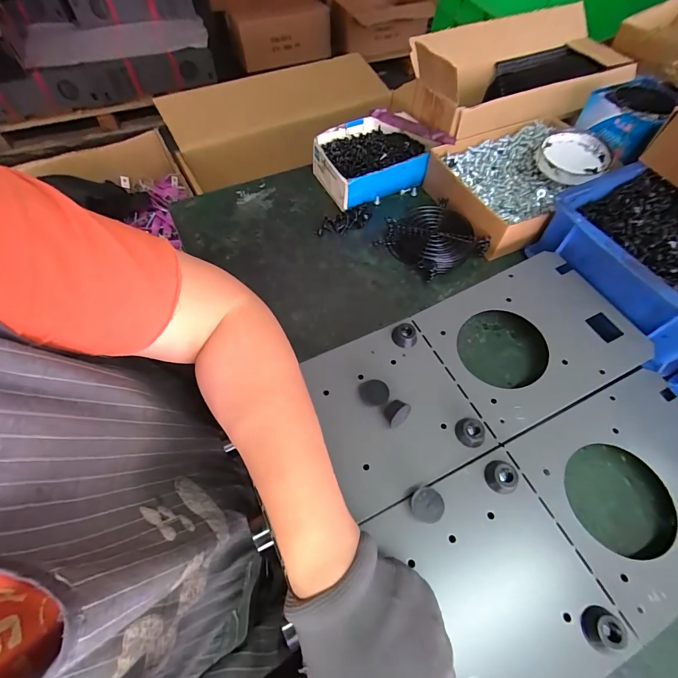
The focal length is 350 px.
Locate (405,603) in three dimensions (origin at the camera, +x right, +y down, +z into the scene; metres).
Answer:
(0.040, 0.157, 0.208)

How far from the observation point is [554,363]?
34.1cm

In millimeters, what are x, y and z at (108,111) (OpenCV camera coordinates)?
(-1058, -1041, 1610)

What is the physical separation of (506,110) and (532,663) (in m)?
0.578

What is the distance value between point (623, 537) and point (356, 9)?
8.537 ft

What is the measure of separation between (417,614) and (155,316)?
0.238m

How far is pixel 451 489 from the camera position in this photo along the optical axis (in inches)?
11.39

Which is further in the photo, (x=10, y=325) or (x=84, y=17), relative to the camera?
(x=84, y=17)

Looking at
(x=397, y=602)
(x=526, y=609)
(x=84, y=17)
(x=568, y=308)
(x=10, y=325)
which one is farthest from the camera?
(x=84, y=17)

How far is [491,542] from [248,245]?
398 millimetres

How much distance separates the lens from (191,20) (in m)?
1.651

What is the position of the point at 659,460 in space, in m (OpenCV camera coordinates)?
(0.277, 0.105, 0.303)

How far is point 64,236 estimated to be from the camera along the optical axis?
17.8cm

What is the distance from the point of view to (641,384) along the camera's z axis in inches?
13.39

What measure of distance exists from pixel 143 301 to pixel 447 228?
13.71 inches

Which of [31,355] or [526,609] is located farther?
[526,609]

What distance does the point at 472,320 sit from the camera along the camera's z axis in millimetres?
390

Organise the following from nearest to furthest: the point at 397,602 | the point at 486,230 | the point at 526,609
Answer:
the point at 397,602 → the point at 526,609 → the point at 486,230

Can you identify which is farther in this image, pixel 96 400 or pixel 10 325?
pixel 96 400

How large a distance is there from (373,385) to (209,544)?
183 mm

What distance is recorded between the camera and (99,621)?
15.7 cm

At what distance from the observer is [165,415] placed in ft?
0.921

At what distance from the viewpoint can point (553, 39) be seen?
0.519 m
